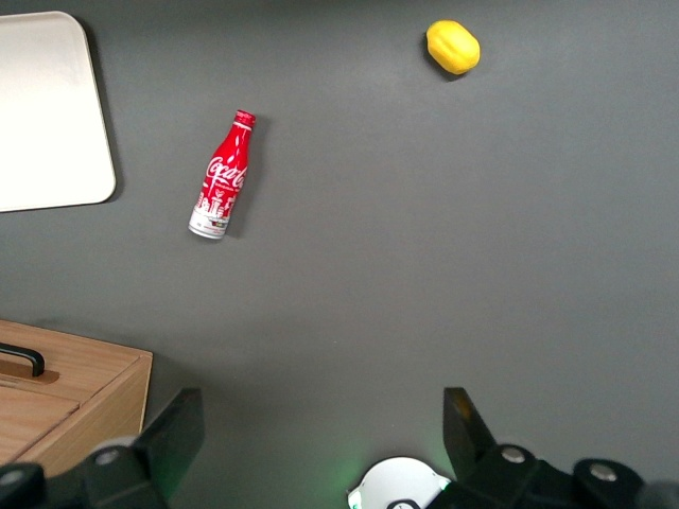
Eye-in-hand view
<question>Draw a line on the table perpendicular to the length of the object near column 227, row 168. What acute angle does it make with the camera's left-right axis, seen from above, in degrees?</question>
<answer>23</answer>
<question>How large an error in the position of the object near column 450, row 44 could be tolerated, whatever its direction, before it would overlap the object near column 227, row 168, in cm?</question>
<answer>25.5</answer>
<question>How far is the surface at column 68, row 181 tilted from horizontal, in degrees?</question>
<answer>1</answer>
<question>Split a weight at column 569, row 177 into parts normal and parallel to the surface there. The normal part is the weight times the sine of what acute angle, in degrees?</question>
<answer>90</answer>
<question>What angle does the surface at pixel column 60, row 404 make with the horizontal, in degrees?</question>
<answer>88</answer>
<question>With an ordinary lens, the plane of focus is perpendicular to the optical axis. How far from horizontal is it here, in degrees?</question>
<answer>12</answer>
